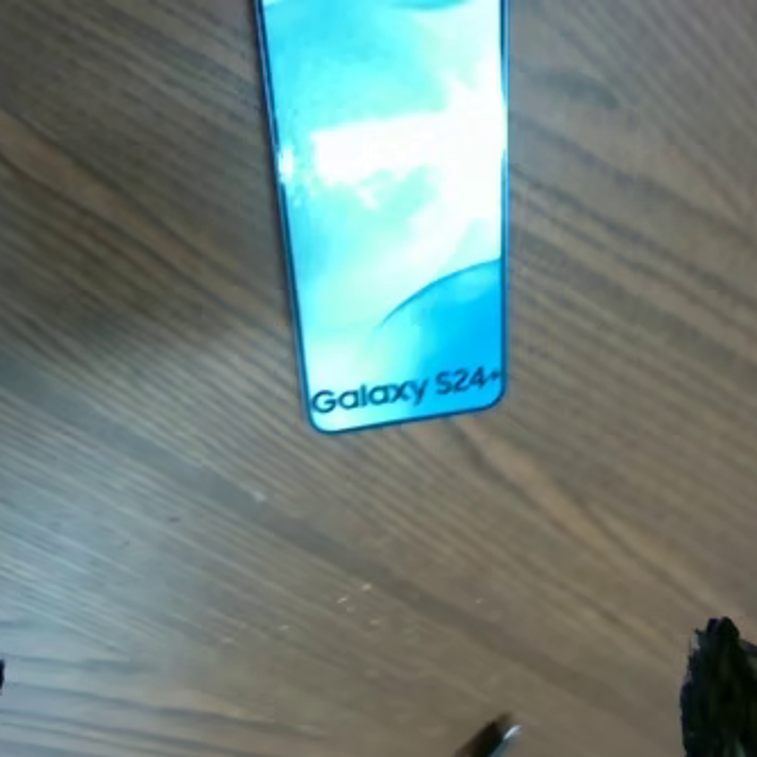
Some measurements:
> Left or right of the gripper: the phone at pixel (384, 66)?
Right
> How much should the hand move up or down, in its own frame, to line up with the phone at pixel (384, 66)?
6.7 centimetres up
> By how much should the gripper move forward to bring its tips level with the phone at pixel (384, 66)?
Approx. 17.3 centimetres
